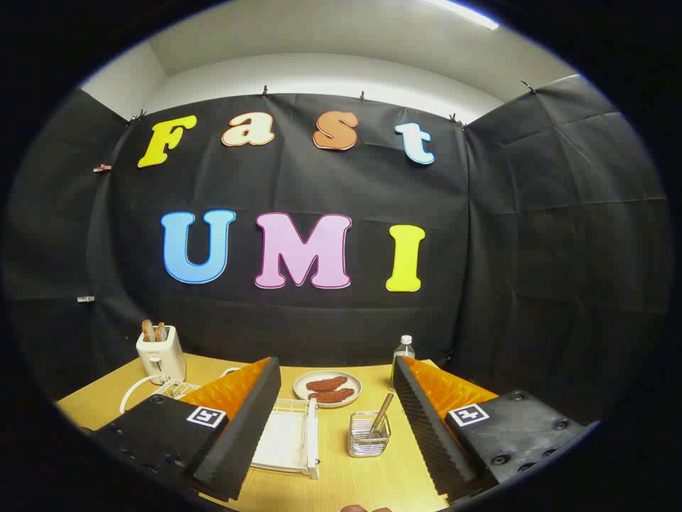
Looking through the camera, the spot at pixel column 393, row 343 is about 869 mm away.
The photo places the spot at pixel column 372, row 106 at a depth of 902 mm.
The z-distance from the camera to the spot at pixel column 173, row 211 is 725 mm.
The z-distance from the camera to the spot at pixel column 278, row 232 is 804 mm.
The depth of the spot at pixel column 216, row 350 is 743 mm.
